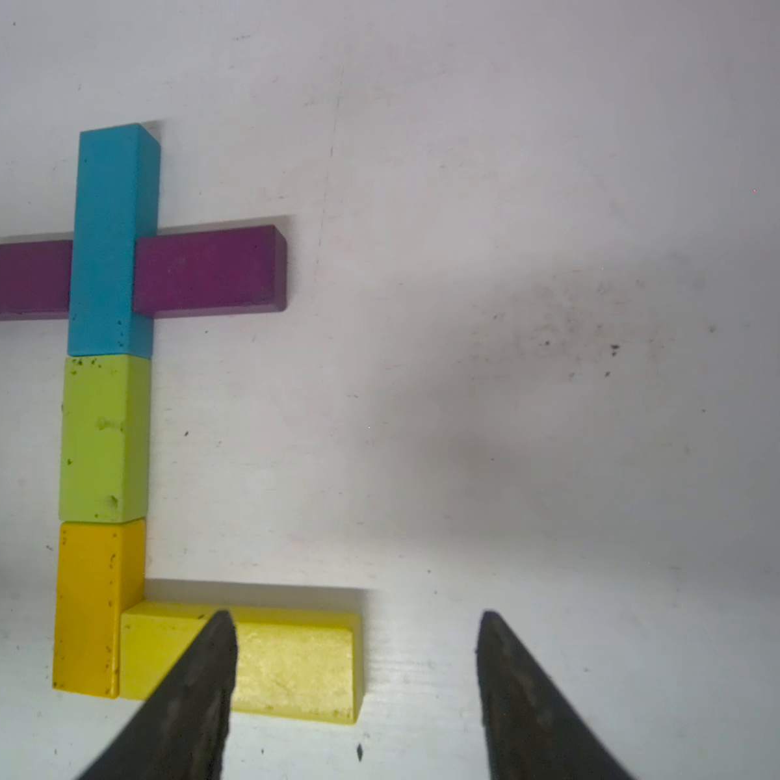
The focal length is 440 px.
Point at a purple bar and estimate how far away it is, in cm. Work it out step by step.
Position in the image: (220, 272)
Opposite edges: (135, 276), (286, 267)
Size in pixels = sqrt((286 - 135)^2 + (276 - 267)^2) = 151 px
Real size: about 6.2 cm
Depth = focal length * real size / size in pixels = 440 * 6.2 / 151 = 18.1 cm
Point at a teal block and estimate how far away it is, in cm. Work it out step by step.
Position in the image: (120, 153)
Opposite edges: (109, 354), (119, 126)
Size in pixels = sqrt((119 - 109)^2 + (354 - 126)^2) = 228 px
Real size: about 8.9 cm
Depth = focal length * real size / size in pixels = 440 * 8.9 / 228 = 17.2 cm
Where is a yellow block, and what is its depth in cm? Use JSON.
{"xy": [298, 667], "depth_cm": 14.9}
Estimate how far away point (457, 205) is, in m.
0.165
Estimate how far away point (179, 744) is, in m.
0.068
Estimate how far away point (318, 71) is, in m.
0.182
